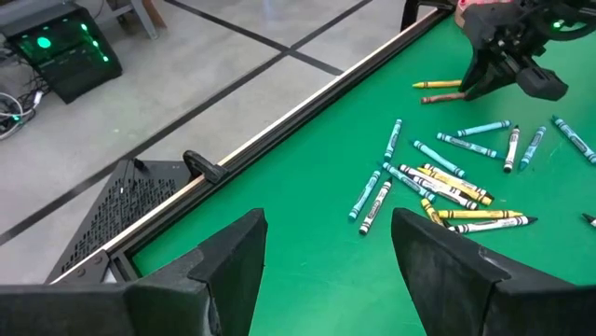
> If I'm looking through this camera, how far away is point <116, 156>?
approx. 1413 mm
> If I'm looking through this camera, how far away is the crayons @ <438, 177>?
approx. 380 mm
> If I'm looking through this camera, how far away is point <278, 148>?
approx. 436 mm
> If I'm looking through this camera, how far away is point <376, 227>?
approx. 347 mm
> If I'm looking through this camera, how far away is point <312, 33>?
approx. 1929 mm
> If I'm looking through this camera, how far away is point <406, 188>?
approx. 378 mm
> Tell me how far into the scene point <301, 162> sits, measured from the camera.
approx. 418 mm
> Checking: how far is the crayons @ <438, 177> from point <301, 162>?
approx. 178 mm
